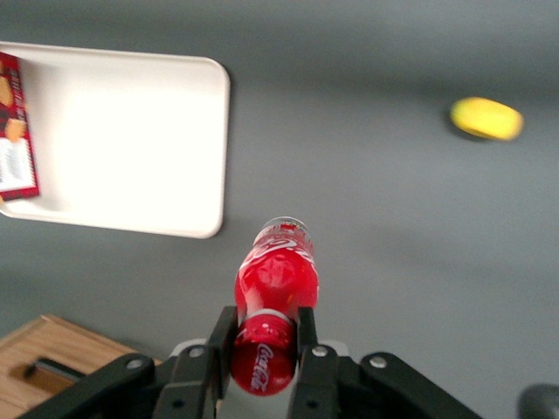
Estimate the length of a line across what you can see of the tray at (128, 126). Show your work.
Physical size ~ 31.1 cm
Edges: (31, 134), (226, 149)
Apparent size = sqrt((226 - 31)**2 + (149 - 134)**2) = 196 px
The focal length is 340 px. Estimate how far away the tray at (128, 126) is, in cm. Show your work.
Depth = focal length * physical size / apparent size = 340 * 31.1 / 196 = 53.9 cm
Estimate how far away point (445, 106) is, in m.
0.481
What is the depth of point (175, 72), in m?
0.492
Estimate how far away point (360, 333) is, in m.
0.554
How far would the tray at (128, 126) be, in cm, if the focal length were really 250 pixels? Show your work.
Depth = focal length * physical size / apparent size = 250 * 31.1 / 196 = 39.7 cm
